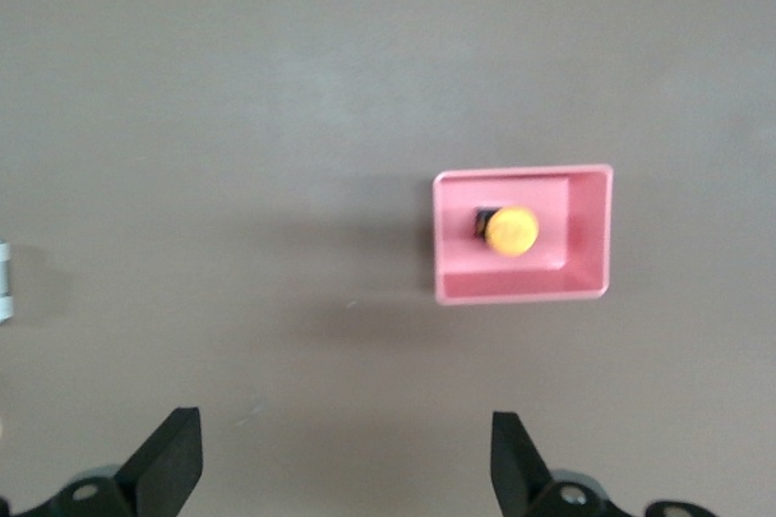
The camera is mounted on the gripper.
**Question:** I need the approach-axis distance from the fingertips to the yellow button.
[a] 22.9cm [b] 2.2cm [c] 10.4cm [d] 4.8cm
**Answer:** [a] 22.9cm

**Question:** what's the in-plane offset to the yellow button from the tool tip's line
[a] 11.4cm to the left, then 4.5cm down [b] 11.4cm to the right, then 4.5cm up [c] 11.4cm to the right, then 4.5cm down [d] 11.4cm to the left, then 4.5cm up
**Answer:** [b] 11.4cm to the right, then 4.5cm up

